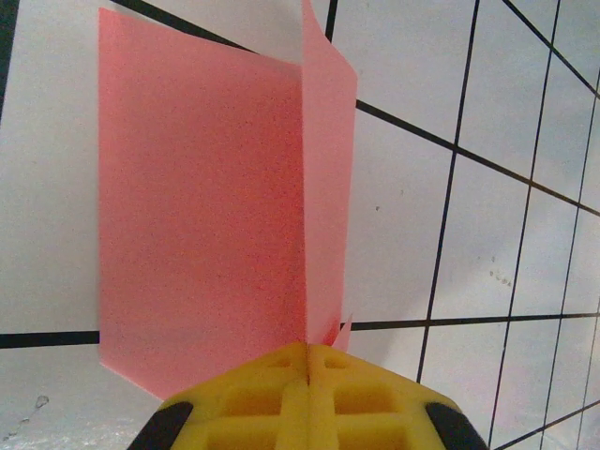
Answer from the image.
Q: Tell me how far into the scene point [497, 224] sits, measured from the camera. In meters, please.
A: That's 0.245 meters.
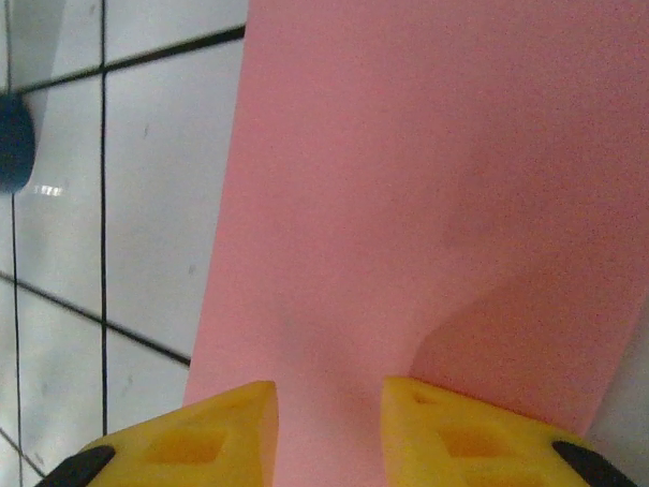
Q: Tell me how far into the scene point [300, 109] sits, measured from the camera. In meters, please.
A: That's 0.105 meters.
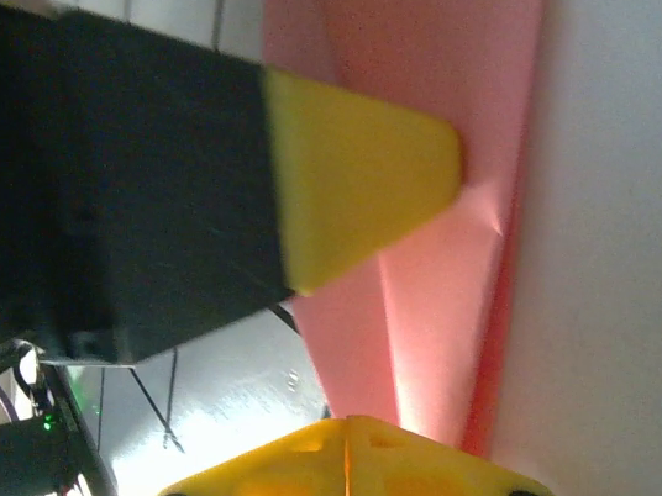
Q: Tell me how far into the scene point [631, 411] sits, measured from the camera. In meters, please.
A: That's 0.078 meters.
